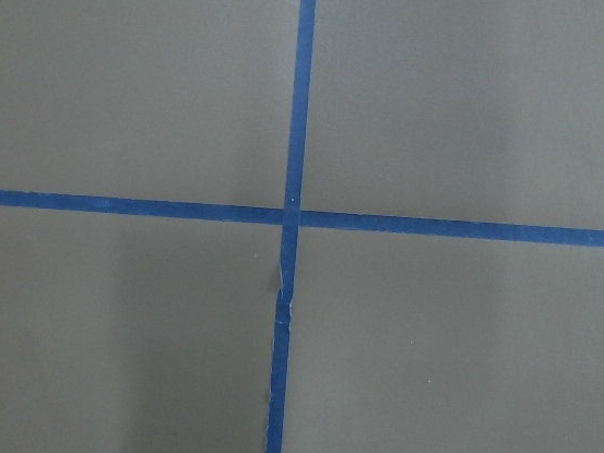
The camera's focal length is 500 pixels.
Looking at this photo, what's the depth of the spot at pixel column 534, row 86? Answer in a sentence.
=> From where the picture was taken, the spot at pixel column 534, row 86 is about 0.307 m away.
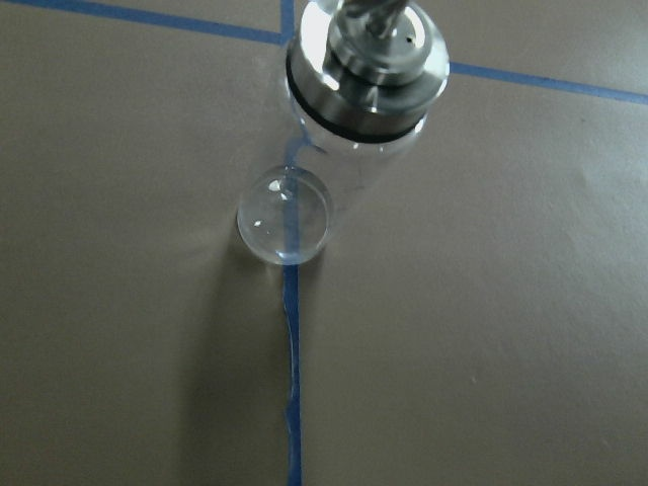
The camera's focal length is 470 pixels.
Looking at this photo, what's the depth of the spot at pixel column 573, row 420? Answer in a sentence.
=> From where the picture was taken, the spot at pixel column 573, row 420 is about 0.320 m away.
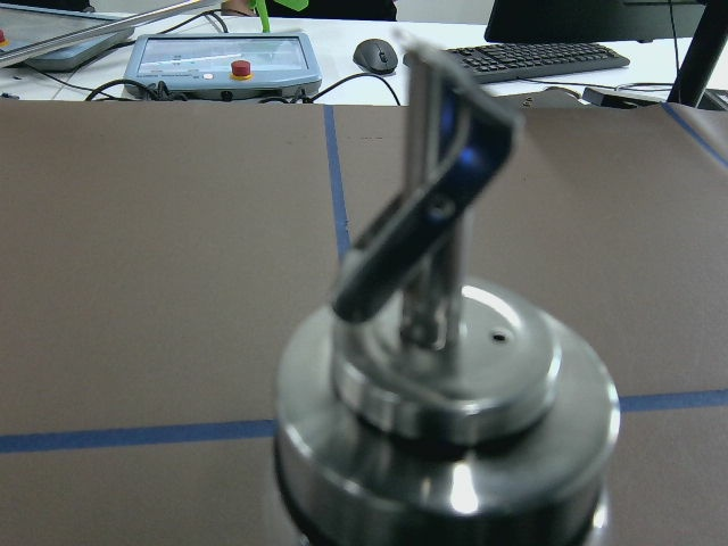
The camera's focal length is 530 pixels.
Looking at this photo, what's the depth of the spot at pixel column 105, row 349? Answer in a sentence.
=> From where the picture was taken, the spot at pixel column 105, row 349 is about 0.302 m away.
